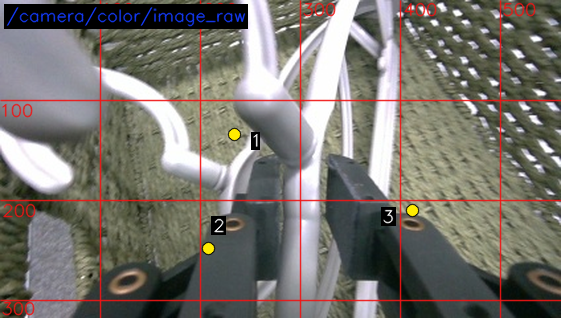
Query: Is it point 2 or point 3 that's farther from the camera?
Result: point 3
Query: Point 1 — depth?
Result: 8.6 inches
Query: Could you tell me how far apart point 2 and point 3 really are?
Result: 6.4 inches
